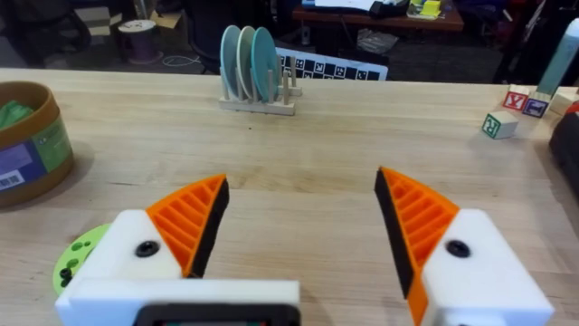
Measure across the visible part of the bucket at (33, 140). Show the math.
Real size ≈ 14.3 cm
Edge pixels: (37, 83), (37, 196)
Size in pixels = 196 - 83 = 113 px
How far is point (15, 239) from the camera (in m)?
0.348
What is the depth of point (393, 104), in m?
0.572
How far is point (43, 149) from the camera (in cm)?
37.4
